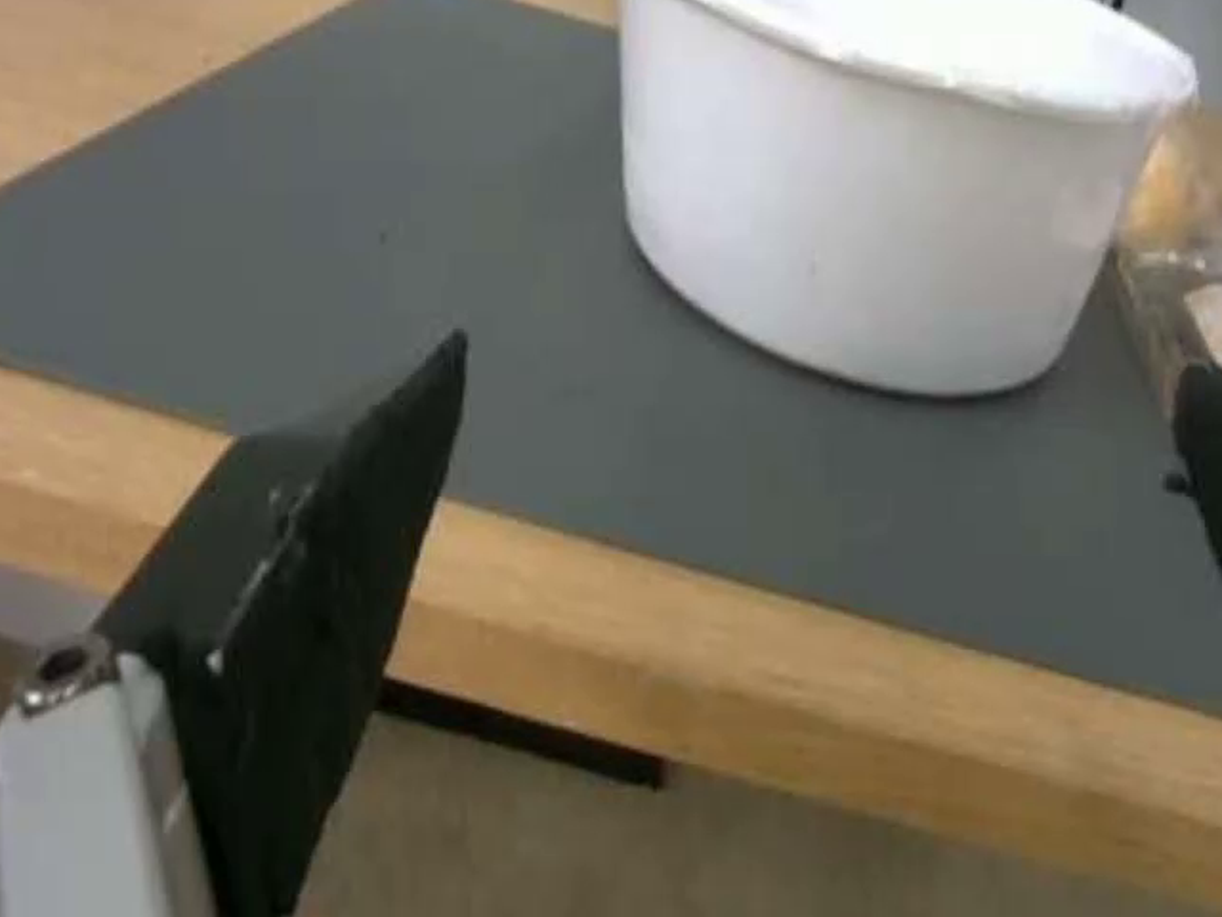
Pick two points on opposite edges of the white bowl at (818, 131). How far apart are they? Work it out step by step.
Real span ≈ 18.1 cm
Endpoints: (620, 57), (1109, 241)
Span in pixels = √((1109 - 620)² + (241 - 57)²) = 522 px
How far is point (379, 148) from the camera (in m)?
0.39
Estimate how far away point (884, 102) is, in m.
0.27
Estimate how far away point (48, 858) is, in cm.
6.2
